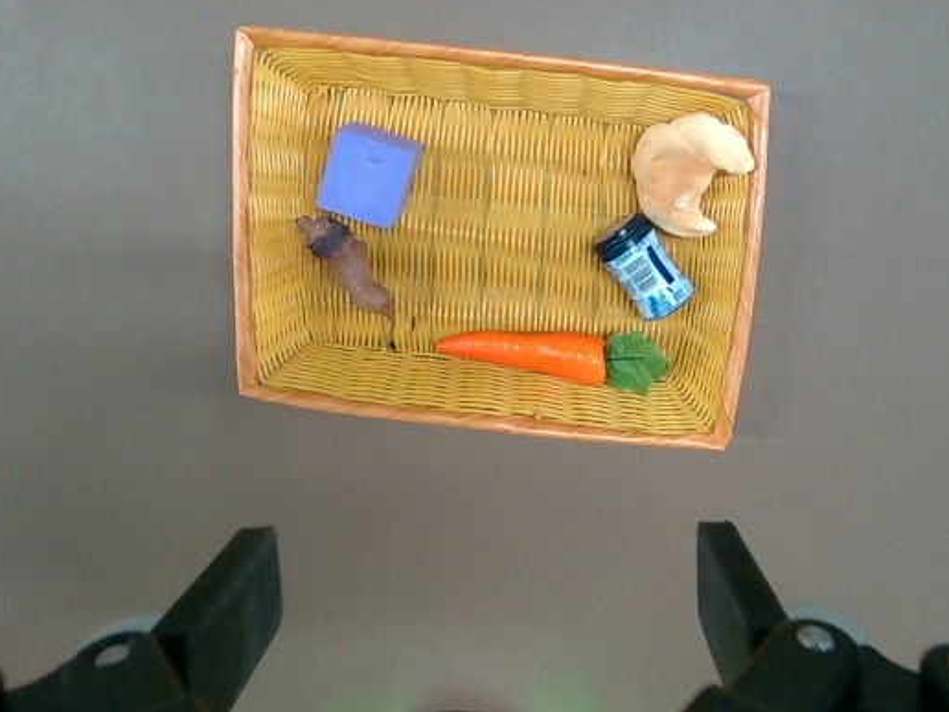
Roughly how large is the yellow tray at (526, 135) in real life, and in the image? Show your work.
Physical size: about 39.2 cm
Opposite edges: (234, 214), (755, 268)
Apparent size = sqrt((755 - 234)^2 + (268 - 214)^2) = 524 px
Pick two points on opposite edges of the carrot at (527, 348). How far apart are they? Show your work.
Physical size: about 12.8 cm
Opposite edges: (452, 336), (605, 362)
Apparent size = sqrt((605 - 452)^2 + (362 - 336)^2) = 155 px
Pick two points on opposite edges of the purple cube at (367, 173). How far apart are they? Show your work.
Physical size: about 6.2 cm
Opposite edges: (328, 161), (409, 187)
Apparent size = sqrt((409 - 328)^2 + (187 - 161)^2) = 85 px
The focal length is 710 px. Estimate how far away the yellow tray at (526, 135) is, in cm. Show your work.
Depth = focal length * physical size / apparent size = 710 * 39.2 / 524 = 53.1 cm
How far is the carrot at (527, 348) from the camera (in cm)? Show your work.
Depth = focal length * physical size / apparent size = 710 * 12.8 / 155 = 58.6 cm
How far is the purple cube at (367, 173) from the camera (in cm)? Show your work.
Depth = focal length * physical size / apparent size = 710 * 6.2 / 85 = 51.8 cm
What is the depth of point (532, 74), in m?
0.52
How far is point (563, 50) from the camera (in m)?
0.56
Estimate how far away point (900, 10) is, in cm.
55.0
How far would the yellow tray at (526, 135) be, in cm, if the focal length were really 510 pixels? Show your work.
Depth = focal length * physical size / apparent size = 510 * 39.2 / 524 = 38.2 cm
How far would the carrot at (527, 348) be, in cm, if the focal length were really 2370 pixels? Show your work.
Depth = focal length * physical size / apparent size = 2370 * 12.8 / 155 = 195.7 cm
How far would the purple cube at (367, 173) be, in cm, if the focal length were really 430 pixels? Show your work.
Depth = focal length * physical size / apparent size = 430 * 6.2 / 85 = 31.4 cm
